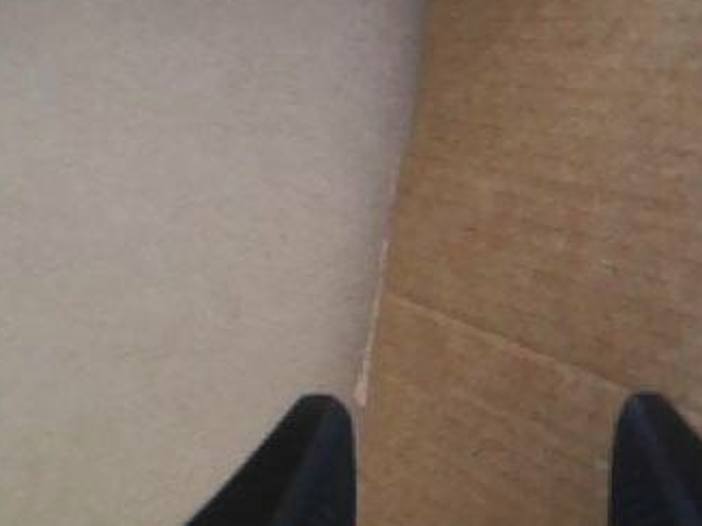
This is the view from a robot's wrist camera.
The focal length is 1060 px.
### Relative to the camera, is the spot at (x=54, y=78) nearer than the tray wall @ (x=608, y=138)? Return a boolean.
False

